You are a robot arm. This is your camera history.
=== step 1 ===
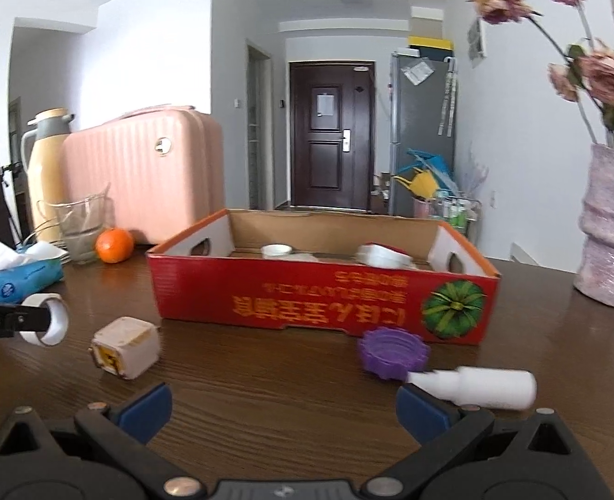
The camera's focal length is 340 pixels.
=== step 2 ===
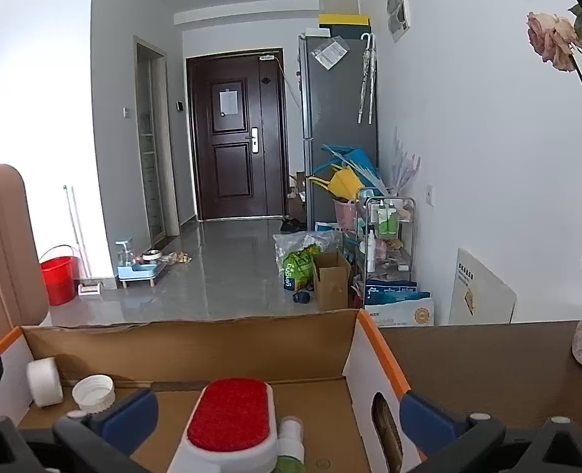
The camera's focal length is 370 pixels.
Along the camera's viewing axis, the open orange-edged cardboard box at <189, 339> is 0.30 m out.
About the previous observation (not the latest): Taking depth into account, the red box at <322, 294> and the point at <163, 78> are 3.03 m apart.
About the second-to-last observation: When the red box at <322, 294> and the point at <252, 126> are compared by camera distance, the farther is the point at <252, 126>.
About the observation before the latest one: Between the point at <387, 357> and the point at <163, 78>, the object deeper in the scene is the point at <163, 78>.
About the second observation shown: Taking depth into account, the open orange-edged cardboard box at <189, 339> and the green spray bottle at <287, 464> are 0.15 m apart.
